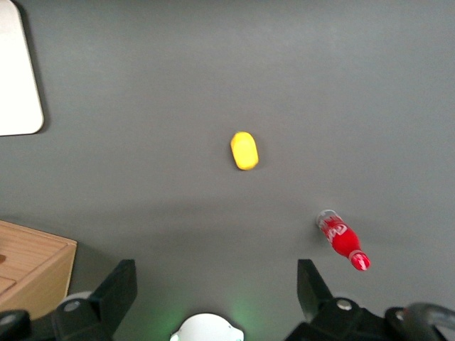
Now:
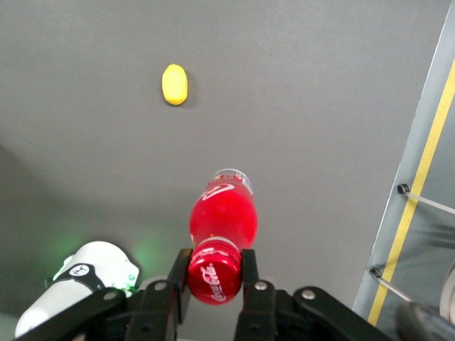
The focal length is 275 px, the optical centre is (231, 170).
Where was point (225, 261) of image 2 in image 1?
moved
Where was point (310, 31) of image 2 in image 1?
[369, 62]
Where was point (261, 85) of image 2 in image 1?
[330, 127]
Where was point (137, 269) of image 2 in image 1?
[241, 332]
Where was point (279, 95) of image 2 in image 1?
[350, 132]
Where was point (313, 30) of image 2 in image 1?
[372, 59]
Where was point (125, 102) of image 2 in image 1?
[197, 178]
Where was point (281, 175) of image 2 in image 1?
[367, 210]
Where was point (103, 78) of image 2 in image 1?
[170, 160]
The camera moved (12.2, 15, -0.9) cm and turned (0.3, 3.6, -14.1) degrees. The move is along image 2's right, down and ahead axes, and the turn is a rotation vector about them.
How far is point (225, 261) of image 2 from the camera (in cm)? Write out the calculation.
Match in image 1: it moved, so can't triangulate
Depth by eye ≈ 12.6 cm
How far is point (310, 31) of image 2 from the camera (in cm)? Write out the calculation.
Match in image 1: (369, 62)
Lens distortion: small
Corrected for the turn = (369, 62) rotated by (-0.3, -3.6, 14.1) degrees = (369, 101)
Shift in y = 101 − 31 = 70 px
Pixels from centre = 101 − 170 = -69 px
Depth = (focal length × move down − pixels from centre × move ahead) / shift = (275 × 15 − (-69) × (-0.9)) / 70 = (4125 − 62.1) / 70 = 4062.9 / 70 = 58.0 cm
